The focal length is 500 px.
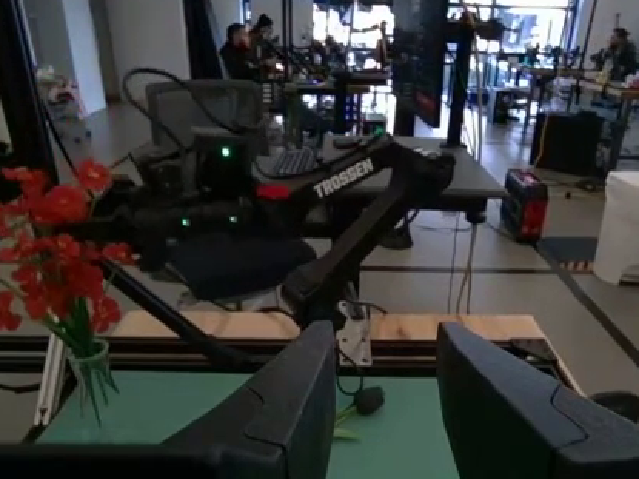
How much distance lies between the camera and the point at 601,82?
4.417 m

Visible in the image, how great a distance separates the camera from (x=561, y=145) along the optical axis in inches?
187.00

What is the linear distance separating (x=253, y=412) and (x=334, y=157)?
63.1 cm

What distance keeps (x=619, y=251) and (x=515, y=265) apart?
1.897 ft

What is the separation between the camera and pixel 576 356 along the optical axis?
7.209 ft

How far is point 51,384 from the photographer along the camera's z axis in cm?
68.9

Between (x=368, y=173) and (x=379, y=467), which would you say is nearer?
(x=379, y=467)

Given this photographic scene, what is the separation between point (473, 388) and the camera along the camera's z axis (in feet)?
0.269

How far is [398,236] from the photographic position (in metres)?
3.366

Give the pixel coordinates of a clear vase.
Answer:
(90, 381)

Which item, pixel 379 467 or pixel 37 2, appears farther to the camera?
pixel 37 2

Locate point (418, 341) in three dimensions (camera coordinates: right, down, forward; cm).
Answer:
(16.6, 17.0, 82.6)

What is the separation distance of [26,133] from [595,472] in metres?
0.717

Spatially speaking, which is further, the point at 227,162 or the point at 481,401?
the point at 227,162

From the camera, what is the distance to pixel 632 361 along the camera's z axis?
7.084 feet

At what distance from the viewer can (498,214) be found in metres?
3.648

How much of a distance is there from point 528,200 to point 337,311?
9.404ft

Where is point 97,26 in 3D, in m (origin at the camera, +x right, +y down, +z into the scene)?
(-2.434, -2.337, 5.666)
